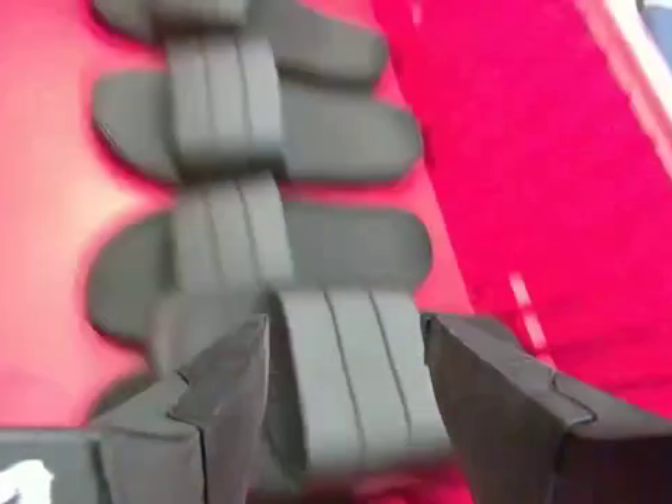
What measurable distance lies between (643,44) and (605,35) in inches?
0.81

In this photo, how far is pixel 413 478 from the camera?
0.764ft

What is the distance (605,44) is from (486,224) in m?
0.149

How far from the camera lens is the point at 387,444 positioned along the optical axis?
0.214 m

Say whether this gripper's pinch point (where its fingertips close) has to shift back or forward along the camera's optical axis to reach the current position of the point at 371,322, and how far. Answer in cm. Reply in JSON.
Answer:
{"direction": "forward", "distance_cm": 12.7}

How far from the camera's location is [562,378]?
0.073 m

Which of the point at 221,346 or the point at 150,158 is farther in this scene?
the point at 150,158

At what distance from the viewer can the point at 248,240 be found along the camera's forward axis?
0.295 m

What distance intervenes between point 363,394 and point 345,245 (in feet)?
0.536

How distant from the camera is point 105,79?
34.2 cm

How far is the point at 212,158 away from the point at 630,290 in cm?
28.7

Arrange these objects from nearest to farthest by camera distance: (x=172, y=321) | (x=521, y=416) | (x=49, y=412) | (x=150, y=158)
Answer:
(x=521, y=416), (x=172, y=321), (x=49, y=412), (x=150, y=158)

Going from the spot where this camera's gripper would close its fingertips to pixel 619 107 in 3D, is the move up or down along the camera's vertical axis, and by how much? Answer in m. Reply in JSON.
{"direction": "up", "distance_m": 0.105}

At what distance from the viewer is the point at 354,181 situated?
1.314ft

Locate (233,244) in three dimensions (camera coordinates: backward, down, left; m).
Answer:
(-0.292, -0.005, 0.068)

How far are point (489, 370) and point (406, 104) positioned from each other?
1.412 ft

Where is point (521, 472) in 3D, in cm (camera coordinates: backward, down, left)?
(-7.0, 3.3, -2.8)

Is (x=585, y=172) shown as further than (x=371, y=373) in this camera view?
Yes

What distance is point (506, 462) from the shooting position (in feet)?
0.242

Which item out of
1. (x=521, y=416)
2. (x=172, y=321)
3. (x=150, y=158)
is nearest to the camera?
(x=521, y=416)

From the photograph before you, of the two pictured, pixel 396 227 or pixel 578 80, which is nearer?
pixel 578 80

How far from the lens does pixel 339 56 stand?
0.431 meters

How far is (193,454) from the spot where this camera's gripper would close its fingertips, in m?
0.060

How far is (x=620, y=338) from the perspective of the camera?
0.289 meters

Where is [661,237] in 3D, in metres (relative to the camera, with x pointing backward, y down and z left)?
(-0.265, -0.008, -0.181)

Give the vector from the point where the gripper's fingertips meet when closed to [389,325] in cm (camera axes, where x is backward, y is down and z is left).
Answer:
(-13.0, 1.9, -2.5)

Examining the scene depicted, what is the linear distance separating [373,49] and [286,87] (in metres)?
0.106
